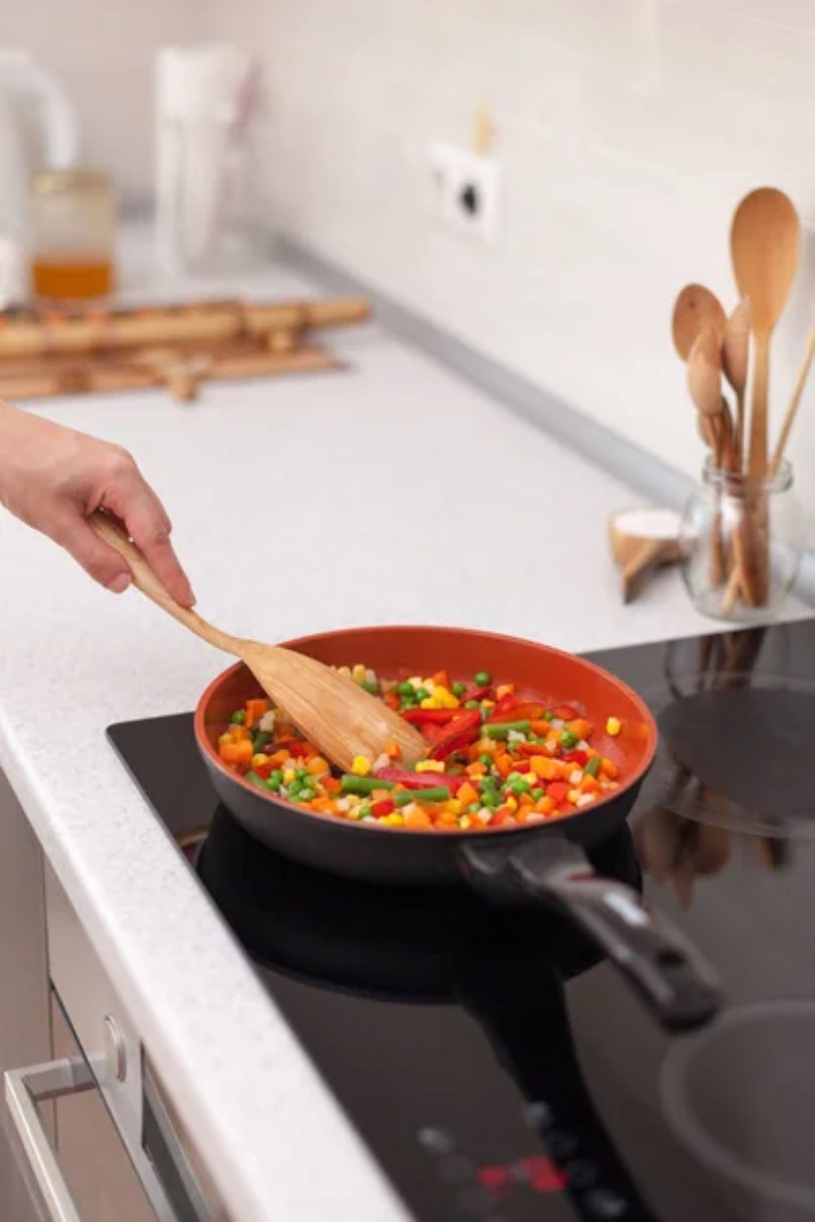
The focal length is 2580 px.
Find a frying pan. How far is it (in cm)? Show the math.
Pixel: (485, 852)
Opposite edges: (233, 669), (718, 990)
Size in pixels = sqrt((718 - 233)^2 + (990 - 669)^2) = 582 px
Actual size: about 31.1 cm
Depth = focal length * actual size / size in pixels = 2580 * 31.1 / 582 = 137.9 cm
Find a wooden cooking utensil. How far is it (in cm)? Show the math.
Pixel: (290, 677)
Opposite edges: (90, 522), (416, 762)
Size in pixels = sqrt((416 - 90)^2 + (762 - 522)^2) = 405 px
Actual size: about 24.0 cm
Depth = focal length * actual size / size in pixels = 2580 * 24.0 / 405 = 152.9 cm
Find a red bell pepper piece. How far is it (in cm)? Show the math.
Pixel: (422, 779)
Opposite edges: (375, 774), (465, 783)
Size in pixels = sqrt((465 - 375)^2 + (783 - 774)^2) = 90 px
Actual size: about 5.1 cm
Depth = focal length * actual size / size in pixels = 2580 * 5.1 / 90 = 146.2 cm
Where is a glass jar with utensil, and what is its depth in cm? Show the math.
Pixel: (742, 542)
Opposite edges: (734, 622), (750, 477)
Size in pixels = sqrt((750 - 734)^2 + (622 - 477)^2) = 146 px
Actual size: about 10.1 cm
Depth = focal length * actual size / size in pixels = 2580 * 10.1 / 146 = 178.5 cm
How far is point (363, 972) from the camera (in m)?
1.376
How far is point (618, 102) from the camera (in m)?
2.056
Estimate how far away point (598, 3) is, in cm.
206.7
